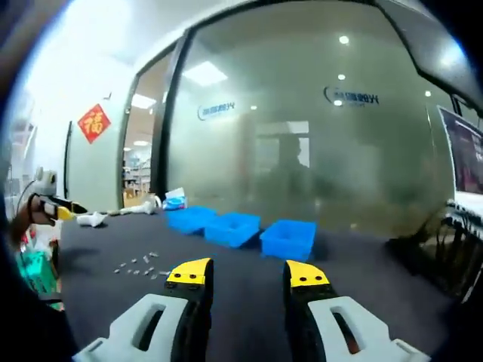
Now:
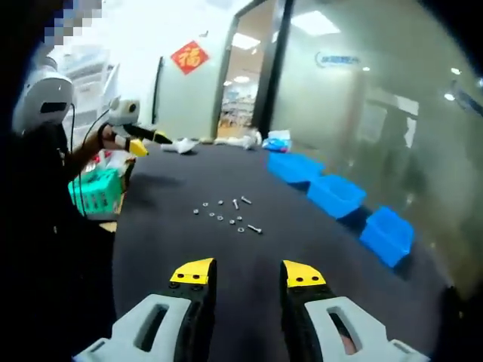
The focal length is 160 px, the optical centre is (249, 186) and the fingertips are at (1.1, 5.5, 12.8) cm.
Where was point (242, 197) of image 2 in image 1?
[150, 253]
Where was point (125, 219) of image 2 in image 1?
[67, 287]
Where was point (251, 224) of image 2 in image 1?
[162, 271]
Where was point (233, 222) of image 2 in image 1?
[147, 273]
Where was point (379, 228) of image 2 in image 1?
[278, 239]
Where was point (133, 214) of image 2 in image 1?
[71, 280]
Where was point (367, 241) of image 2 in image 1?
[271, 252]
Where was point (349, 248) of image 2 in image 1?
[254, 264]
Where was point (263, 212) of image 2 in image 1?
[170, 259]
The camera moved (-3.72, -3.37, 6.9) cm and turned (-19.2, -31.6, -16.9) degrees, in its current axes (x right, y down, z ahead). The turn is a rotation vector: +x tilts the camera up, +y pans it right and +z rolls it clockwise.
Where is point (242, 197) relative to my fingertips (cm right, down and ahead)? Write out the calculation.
Match in image 1: (150, 253)
Lens distortion: too large to triangulate
Estimated depth ≈ 33.9 cm
Right of the camera = (x − centre x) × depth ÷ focal length = (242 − 249) × 33.9 ÷ 160 = -1.5 cm
Down from the camera = (y − centre y) × depth ÷ focal length = (197 − 186) × 33.9 ÷ 160 = 2.3 cm
Offset = (right, down, depth) − fingertips = (-1.5, 2.3, 33.9) − (1.1, 5.5, 12.8) = (-2.6, -3.2, 21.1) cm
Between the fingers? no
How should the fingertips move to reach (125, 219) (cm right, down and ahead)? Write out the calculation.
Match in image 1: (67, 287)
Lens distortion: too large to triangulate
Estimated depth ≈ 20.8 cm
Right of the camera ≈ -21.1 cm
Down from the camera ≈ 5.8 cm
Offset = (right, down, depth) − fingertips = (-21.1, 5.8, 20.8) − (1.1, 5.5, 12.8) = (-22.2, 0.3, 8.0) cm
Between the fingers? no
